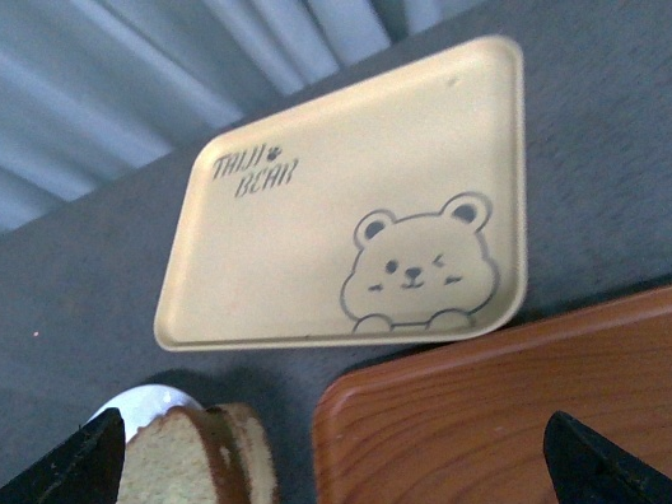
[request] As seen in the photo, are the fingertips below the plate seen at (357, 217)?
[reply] Yes.
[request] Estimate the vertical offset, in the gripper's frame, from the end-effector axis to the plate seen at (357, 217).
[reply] Shift 5.8 cm down.
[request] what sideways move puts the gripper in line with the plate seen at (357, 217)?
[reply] For the plate seen at (357, 217): 3.8 cm right.
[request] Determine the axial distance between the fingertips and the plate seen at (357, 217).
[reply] Approximately 28.6 cm.
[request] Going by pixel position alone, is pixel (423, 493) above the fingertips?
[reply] No.
